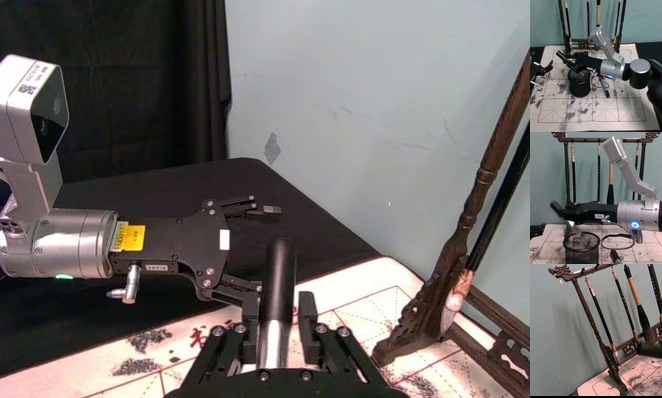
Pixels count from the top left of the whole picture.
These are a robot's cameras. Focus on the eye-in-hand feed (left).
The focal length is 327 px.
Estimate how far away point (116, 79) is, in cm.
74.7
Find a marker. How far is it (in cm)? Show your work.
Location: (279, 275)
Edges: (261, 302), (292, 305)
Apparent span = √((292 - 261)² + (305 - 302)²) = 31 px
Actual span ≈ 1.6 cm
Distance from the camera = focal length · actual span / apparent span = 327 · 1.6 / 31 = 16.9 cm
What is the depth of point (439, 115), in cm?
36.9
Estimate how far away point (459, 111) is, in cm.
34.9
